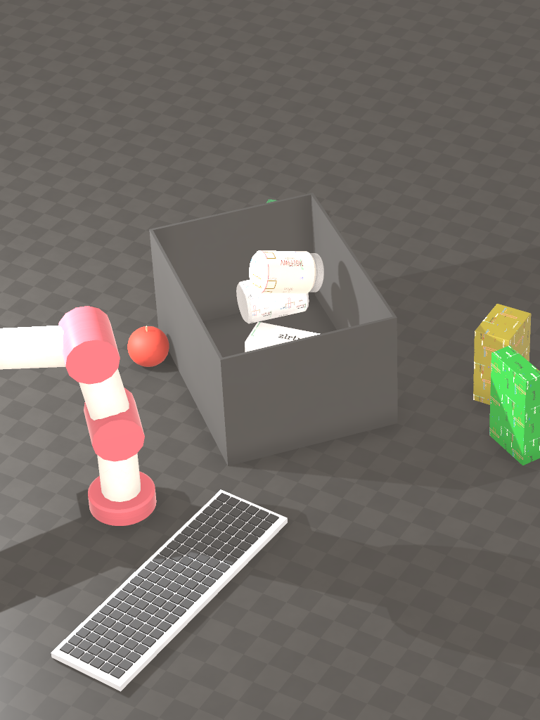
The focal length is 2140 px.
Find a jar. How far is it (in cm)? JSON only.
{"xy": [286, 272], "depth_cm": 360.4}
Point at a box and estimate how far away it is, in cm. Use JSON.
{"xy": [515, 405], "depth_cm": 344.7}
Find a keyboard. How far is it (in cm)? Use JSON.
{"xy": [169, 590], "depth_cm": 327.8}
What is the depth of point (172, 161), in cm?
428.3
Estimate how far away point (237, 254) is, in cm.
378.5
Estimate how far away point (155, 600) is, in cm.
325.8
